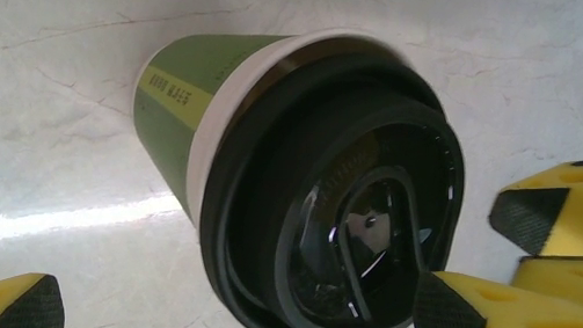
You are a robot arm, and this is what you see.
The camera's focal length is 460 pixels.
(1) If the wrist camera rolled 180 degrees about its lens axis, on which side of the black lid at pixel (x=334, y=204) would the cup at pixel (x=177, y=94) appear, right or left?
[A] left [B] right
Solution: [B]
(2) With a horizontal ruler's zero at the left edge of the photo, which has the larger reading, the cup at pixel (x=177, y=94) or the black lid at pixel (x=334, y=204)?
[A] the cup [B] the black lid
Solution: [B]
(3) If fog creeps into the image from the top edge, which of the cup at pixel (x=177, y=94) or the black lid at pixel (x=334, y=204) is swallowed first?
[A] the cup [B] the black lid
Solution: [A]
